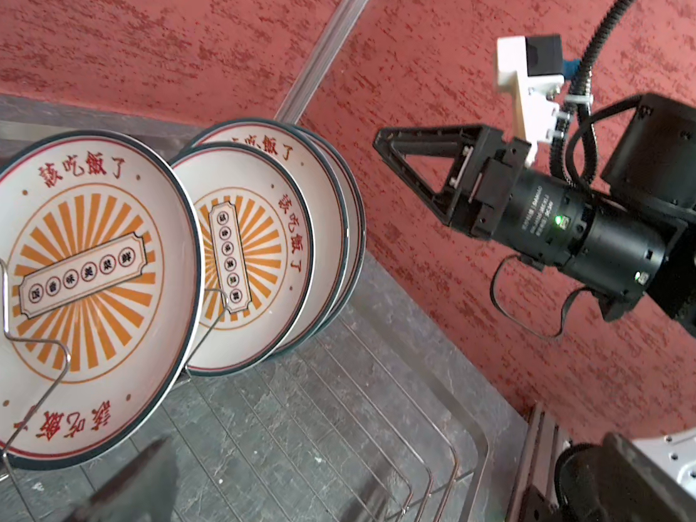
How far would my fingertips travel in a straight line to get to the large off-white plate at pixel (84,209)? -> roughly 26.1 cm
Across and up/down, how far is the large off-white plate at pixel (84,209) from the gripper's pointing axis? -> left 18.7 cm and down 2.6 cm
